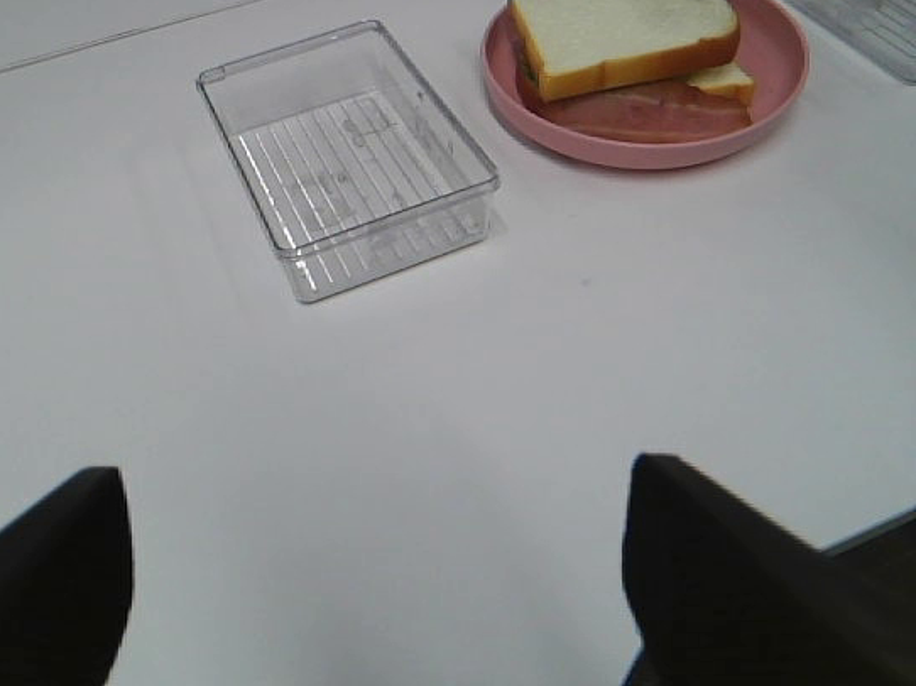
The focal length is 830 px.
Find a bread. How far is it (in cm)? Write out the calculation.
Pixel: (609, 31)
Edge pixels: (524, 48), (733, 8)
Size in pixels = sqrt((733 - 524)^2 + (48 - 8)^2) = 213 px
Real size: about 13.4 cm
Distance from the camera = focal length * real size / size in pixels = 830 * 13.4 / 213 = 52.2 cm
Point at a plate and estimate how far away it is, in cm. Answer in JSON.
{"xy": [771, 53], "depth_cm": 56.3}
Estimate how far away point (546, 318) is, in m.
0.455
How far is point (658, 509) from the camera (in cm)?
10.8
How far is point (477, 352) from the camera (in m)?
0.445
